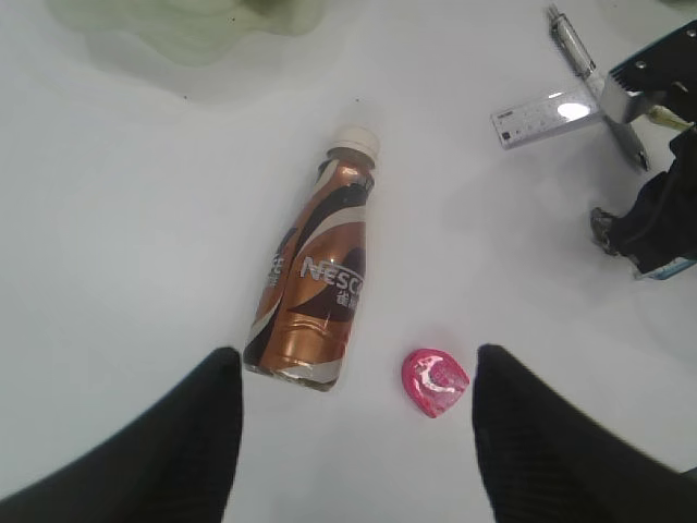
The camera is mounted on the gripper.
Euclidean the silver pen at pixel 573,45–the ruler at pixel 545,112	5.8 cm
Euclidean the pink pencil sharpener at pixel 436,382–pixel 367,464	6.8 cm
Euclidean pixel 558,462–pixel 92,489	6.2 cm
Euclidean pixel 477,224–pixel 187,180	20.3 cm
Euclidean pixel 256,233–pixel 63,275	11.9 cm
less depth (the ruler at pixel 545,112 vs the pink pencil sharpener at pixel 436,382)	the pink pencil sharpener
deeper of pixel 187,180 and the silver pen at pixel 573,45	the silver pen at pixel 573,45
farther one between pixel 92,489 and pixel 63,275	pixel 63,275
